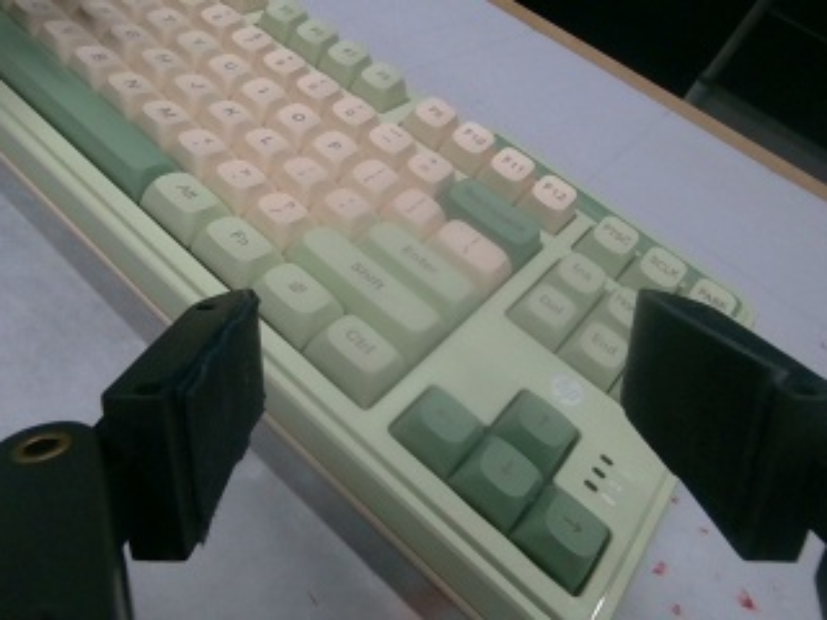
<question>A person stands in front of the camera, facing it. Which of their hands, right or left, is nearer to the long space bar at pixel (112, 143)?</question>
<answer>right</answer>
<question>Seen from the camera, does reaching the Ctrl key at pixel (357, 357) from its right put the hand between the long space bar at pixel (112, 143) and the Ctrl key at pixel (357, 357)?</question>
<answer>no</answer>
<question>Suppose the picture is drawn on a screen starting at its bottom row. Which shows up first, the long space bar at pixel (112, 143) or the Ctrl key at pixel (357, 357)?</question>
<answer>the Ctrl key</answer>
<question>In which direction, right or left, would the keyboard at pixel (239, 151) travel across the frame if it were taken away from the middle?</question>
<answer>left</answer>
